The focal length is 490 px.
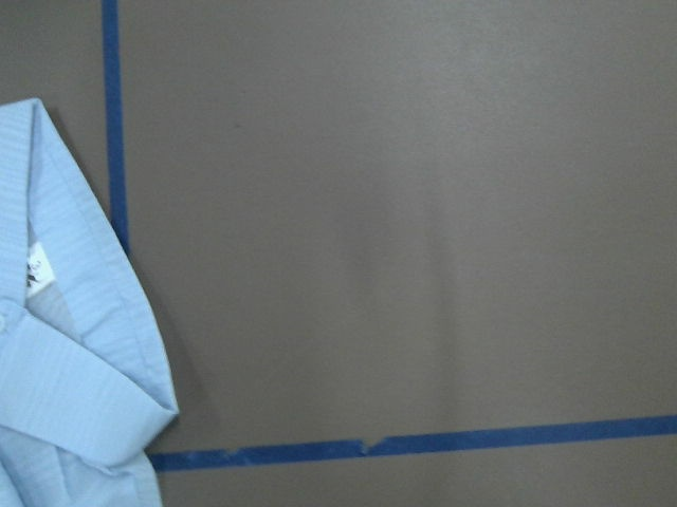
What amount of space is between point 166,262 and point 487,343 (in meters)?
0.19

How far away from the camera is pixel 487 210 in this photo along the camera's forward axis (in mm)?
275

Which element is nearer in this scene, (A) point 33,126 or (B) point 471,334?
(B) point 471,334

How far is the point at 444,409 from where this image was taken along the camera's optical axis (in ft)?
0.86

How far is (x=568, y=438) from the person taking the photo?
0.848 ft

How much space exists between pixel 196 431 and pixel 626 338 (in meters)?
0.24

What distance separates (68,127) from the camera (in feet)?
0.97

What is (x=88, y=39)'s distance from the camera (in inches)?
11.80

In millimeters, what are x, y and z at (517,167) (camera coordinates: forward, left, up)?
(276, -100, 48)

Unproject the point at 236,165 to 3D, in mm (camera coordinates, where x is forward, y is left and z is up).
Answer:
(286, 60, 51)

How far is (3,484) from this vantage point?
259 millimetres

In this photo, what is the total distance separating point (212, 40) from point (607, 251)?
0.26 meters

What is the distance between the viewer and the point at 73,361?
0.28m

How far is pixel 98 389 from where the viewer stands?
271mm

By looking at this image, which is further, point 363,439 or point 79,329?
point 79,329

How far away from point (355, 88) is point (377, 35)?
1.37 inches

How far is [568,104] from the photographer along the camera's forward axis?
0.28 meters

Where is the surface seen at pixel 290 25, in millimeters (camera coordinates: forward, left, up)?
(293, 30, 136)

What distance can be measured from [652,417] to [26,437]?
1.105 feet

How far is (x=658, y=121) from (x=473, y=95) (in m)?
0.10

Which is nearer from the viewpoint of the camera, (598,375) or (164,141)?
(598,375)
